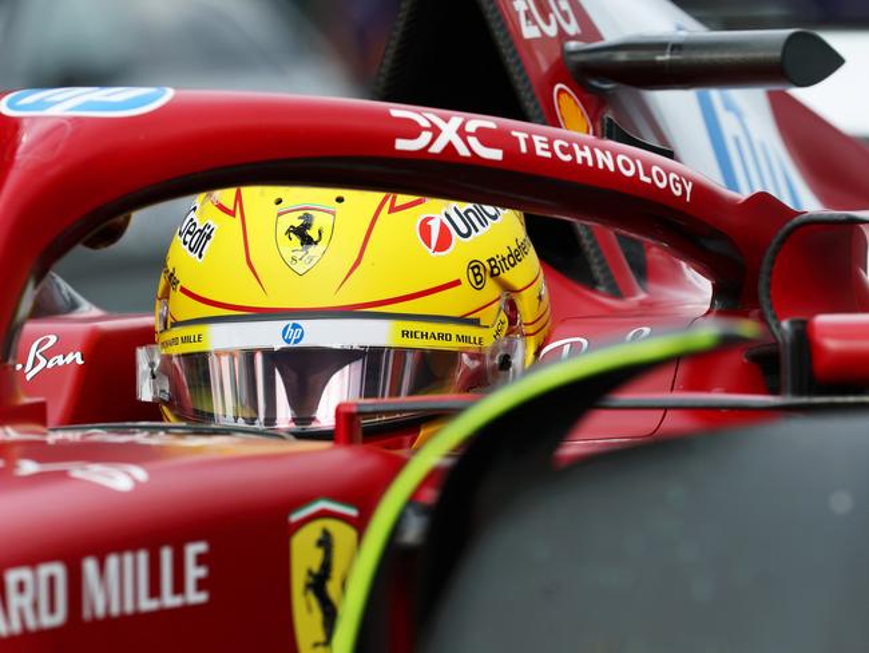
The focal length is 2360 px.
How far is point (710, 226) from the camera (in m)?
1.433
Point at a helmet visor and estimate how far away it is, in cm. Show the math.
Position in the image: (306, 382)
Endpoints: (162, 392), (485, 368)
Size in pixels = √((485 - 162)² + (392 - 368)²) = 324 px
Physical size ≈ 21.7 cm
Depth = focal length × physical size / size in pixels = 2360 × 21.7 / 324 = 158.1 cm
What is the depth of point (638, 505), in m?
0.979
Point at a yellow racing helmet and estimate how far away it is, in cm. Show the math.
Position in the image: (336, 303)
Endpoints: (139, 351), (540, 278)
Size in pixels = √((540 - 139)² + (351 - 278)²) = 408 px
Physical size ≈ 27.9 cm
Depth = focal length × physical size / size in pixels = 2360 × 27.9 / 408 = 161.4 cm
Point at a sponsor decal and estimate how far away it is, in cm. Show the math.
Position in the image: (534, 149)
Endpoints: (397, 138), (691, 181)
Size in pixels = √((691 - 397)² + (181 - 138)²) = 297 px
Physical size ≈ 16.6 cm
Depth = focal length × physical size / size in pixels = 2360 × 16.6 / 297 = 131.9 cm
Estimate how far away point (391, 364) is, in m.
1.578
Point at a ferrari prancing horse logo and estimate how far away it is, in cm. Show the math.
Position in the image: (304, 234)
Endpoints: (292, 269), (314, 205)
Size in pixels = √((314 - 292)² + (269 - 205)²) = 68 px
Physical size ≈ 4.7 cm
Depth = focal length × physical size / size in pixels = 2360 × 4.7 / 68 = 163.1 cm
